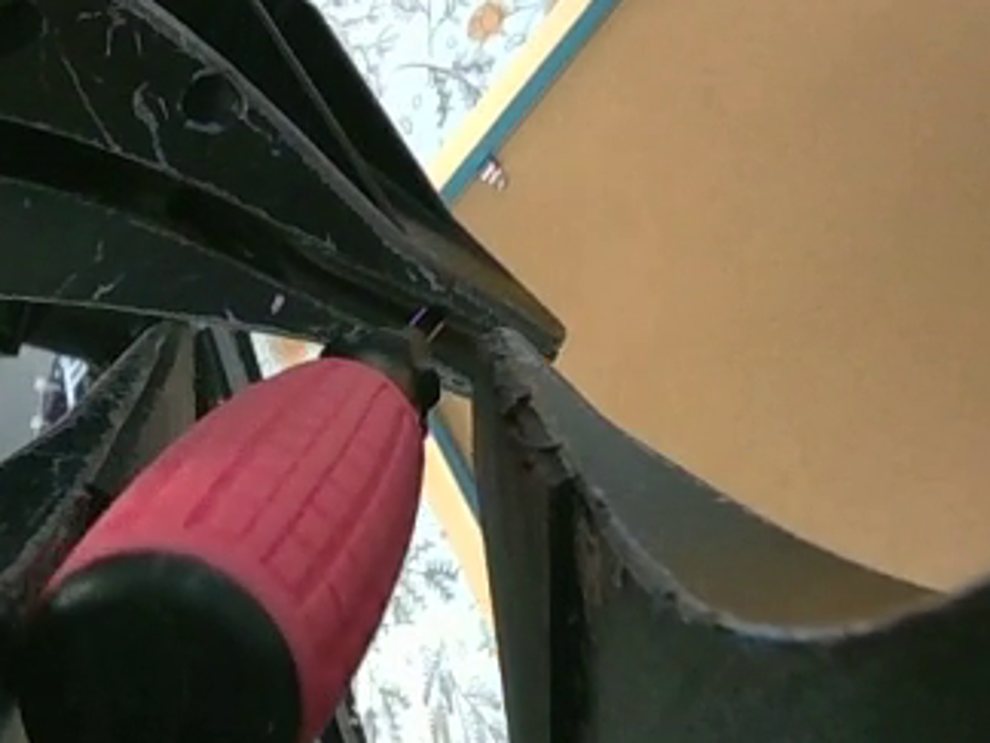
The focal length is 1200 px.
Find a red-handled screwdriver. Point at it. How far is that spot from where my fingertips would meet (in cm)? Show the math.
Where the fingertips would meet: pixel (332, 354), depth ~ 14.9 cm
Red-handled screwdriver: pixel (194, 643), depth ~ 7.9 cm
Forward = object depth - fingertip depth = 7.9 - 14.9 = -7.0 cm
Right of the fingertips ~ -0.8 cm
Down from the fingertips ~ 1.1 cm
Straight-line distance = sqrt(forward**2 + right**2 + down**2) = sqrt((-7.0)**2 + (-0.8)**2 + 1.1**2) = 7.1 cm
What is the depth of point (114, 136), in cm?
15.3
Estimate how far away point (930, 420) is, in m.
0.309
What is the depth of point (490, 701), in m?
0.402
